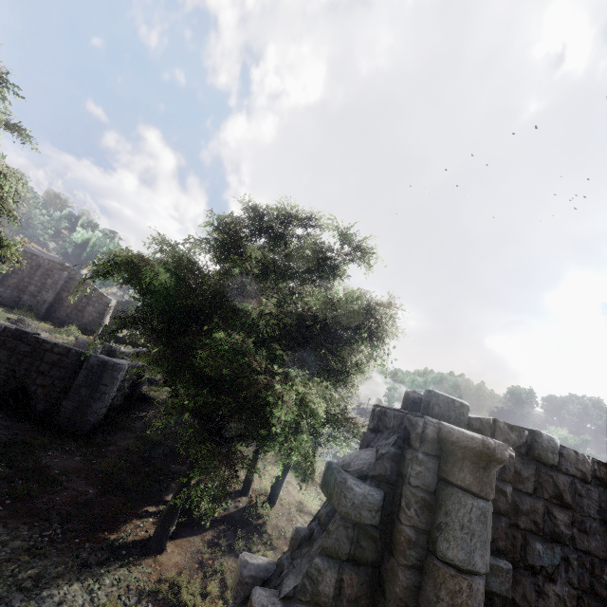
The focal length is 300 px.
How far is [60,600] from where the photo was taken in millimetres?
6242

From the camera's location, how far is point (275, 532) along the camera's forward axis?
33.5 feet

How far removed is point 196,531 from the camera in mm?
9398

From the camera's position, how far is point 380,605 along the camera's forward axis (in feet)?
10.0

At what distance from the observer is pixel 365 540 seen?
330cm

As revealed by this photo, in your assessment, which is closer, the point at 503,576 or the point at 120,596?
the point at 503,576

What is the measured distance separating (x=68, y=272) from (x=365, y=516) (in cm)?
3869

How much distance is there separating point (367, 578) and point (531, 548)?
84.7 inches

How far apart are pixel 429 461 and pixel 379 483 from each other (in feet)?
2.01

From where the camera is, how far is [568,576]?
3711 mm

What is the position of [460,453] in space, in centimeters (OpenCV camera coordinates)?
(169, 162, 326)

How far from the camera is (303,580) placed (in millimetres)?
3078

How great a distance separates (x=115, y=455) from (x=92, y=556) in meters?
4.89

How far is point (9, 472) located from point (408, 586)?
468 inches

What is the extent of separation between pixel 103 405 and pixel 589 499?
15.9 metres

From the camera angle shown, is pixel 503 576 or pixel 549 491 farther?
pixel 549 491

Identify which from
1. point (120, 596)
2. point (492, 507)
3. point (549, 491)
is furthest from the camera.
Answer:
point (120, 596)

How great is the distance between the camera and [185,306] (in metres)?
6.88

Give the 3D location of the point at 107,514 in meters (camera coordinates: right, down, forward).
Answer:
(-5.74, 6.19, 8.90)

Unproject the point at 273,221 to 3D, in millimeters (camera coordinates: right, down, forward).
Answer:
(-848, -2329, 8617)

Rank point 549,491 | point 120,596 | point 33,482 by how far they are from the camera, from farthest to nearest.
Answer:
point 33,482 > point 120,596 > point 549,491

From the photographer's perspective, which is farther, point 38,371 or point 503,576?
point 38,371

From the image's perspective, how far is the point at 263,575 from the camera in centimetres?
343
